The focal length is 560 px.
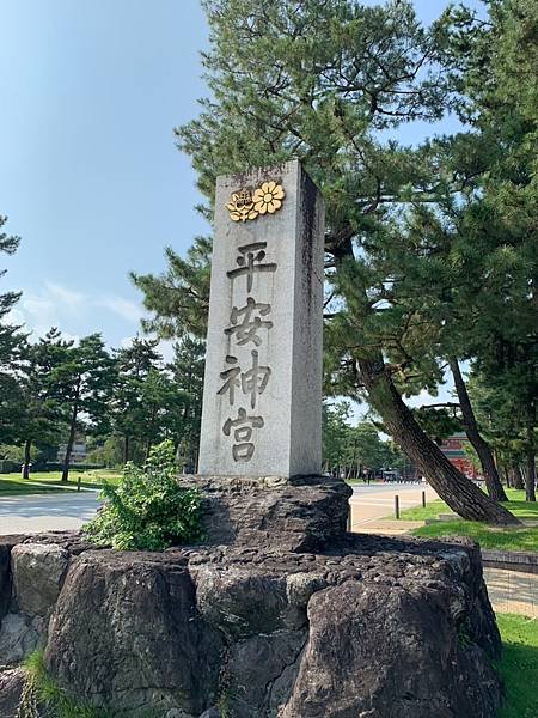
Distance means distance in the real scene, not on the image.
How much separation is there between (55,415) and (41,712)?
27.1m

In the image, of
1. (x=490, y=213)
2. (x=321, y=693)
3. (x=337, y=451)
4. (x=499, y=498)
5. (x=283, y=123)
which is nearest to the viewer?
(x=321, y=693)

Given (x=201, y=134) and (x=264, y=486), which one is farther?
(x=201, y=134)

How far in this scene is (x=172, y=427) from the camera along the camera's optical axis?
106ft

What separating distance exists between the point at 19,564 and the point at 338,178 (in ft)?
22.8

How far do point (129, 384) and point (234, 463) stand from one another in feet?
91.7

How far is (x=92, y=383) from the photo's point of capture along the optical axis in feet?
100

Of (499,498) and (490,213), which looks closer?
(490,213)

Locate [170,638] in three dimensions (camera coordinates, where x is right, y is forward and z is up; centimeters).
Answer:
(-52, 296, -148)

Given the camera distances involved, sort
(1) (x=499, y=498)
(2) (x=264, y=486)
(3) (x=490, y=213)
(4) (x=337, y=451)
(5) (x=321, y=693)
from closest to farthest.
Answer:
(5) (x=321, y=693), (2) (x=264, y=486), (3) (x=490, y=213), (1) (x=499, y=498), (4) (x=337, y=451)

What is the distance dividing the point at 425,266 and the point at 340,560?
196 inches

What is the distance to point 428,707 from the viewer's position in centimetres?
252

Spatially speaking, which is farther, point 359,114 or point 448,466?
point 448,466

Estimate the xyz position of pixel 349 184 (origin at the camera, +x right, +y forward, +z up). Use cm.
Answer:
(125, 866, 270)

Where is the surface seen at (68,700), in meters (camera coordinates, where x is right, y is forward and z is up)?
(-1.08, 3.01, -1.84)

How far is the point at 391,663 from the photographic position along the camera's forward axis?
103 inches

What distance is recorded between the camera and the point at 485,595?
4715mm

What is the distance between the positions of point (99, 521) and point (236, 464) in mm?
1179

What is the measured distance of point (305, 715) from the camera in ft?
8.59

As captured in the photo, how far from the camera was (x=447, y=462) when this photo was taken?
444 inches

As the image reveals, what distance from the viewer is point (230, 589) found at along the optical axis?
9.95 feet

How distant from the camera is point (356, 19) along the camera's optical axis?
9406mm

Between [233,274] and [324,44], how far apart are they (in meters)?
6.44
